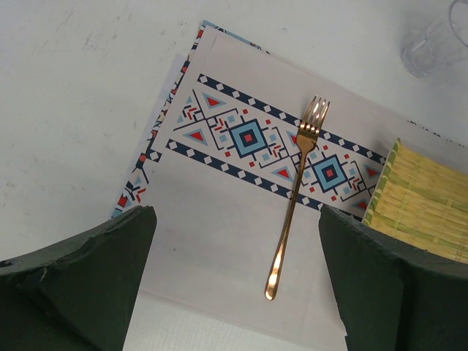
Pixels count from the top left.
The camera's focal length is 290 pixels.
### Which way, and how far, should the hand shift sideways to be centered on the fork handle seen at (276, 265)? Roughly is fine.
0.04 m to the right

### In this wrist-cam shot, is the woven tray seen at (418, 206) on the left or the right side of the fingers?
right

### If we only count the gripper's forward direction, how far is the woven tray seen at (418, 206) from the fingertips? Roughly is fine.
0.10 m

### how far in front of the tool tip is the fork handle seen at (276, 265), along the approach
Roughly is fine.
0.03 m

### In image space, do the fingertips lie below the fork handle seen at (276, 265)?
no

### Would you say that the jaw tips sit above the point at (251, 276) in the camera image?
yes

